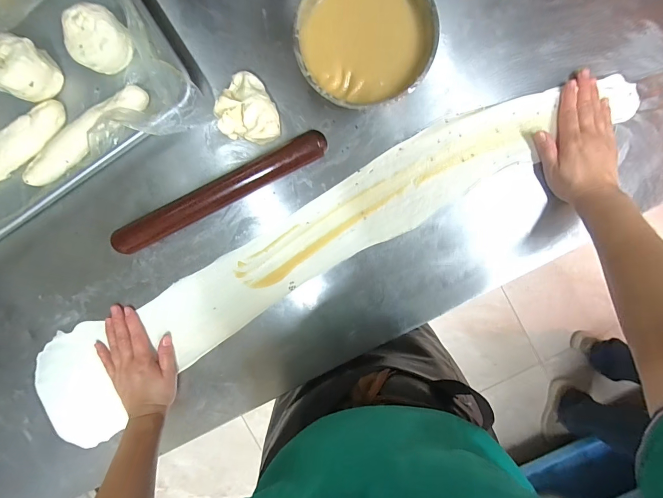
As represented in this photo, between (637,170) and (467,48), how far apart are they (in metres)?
0.29

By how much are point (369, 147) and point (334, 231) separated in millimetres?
128

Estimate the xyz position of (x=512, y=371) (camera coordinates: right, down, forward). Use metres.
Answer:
(0.749, 0.506, 1.352)

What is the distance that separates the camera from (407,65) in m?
0.40

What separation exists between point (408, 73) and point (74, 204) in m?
0.51

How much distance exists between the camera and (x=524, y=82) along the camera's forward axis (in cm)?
45.6

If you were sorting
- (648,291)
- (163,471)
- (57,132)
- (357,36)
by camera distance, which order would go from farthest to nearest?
(163,471), (57,132), (357,36), (648,291)

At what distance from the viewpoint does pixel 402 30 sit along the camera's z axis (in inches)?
15.78

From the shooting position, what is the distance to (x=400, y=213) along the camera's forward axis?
46.5 cm

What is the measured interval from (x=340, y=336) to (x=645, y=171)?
48.5 centimetres

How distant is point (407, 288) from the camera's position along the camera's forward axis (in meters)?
0.47

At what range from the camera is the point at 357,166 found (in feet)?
1.52

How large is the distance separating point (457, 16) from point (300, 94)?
0.794 ft

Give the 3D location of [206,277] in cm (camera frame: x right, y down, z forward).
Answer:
(-18.4, 4.2, 48.3)

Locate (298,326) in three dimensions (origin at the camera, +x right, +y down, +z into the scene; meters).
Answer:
(-0.050, 0.116, 0.489)

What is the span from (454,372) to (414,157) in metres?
0.33

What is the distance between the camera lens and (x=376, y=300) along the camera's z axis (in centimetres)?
47.5

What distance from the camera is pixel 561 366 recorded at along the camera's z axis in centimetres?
131.6

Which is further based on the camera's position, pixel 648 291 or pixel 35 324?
pixel 35 324

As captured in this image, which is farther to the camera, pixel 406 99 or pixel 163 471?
pixel 163 471

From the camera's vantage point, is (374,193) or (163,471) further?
(163,471)

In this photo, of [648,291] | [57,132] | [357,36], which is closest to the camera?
[648,291]

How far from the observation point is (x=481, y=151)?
453 millimetres
